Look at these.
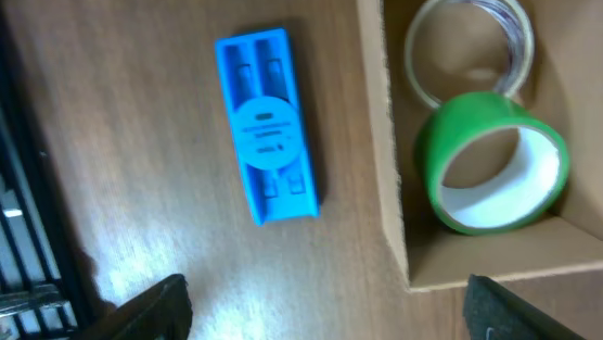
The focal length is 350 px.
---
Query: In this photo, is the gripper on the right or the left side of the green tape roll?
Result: left
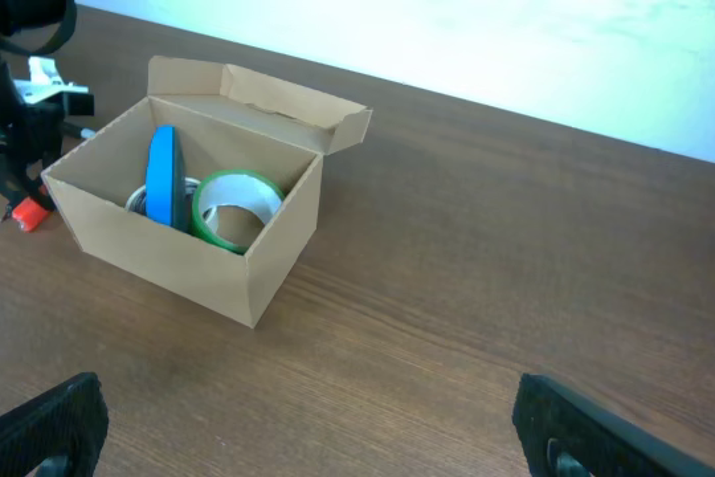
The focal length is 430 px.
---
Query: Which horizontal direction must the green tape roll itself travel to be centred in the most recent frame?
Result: right
